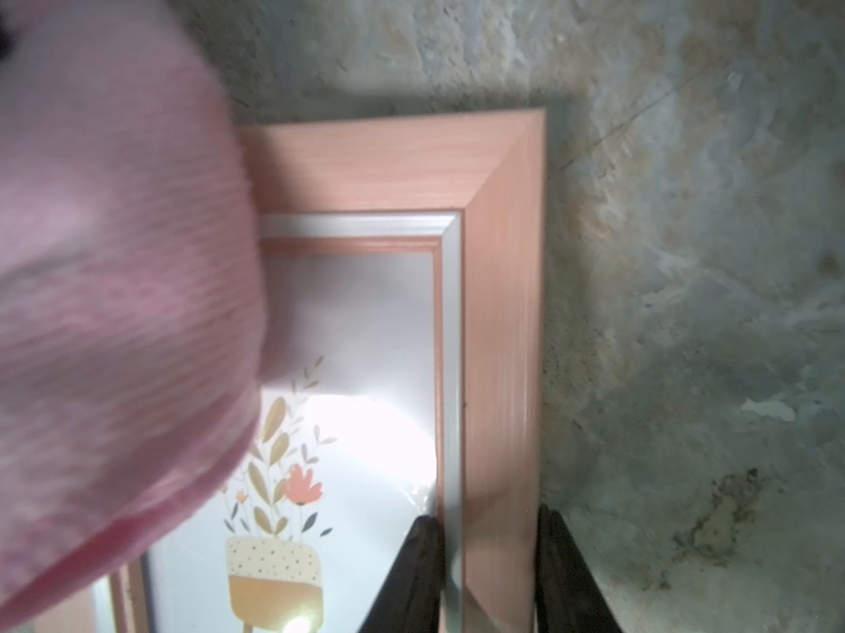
What distance lies between the pink cloth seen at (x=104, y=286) and the tips of the gripper?
a. 0.16 metres
b. 0.09 metres
b
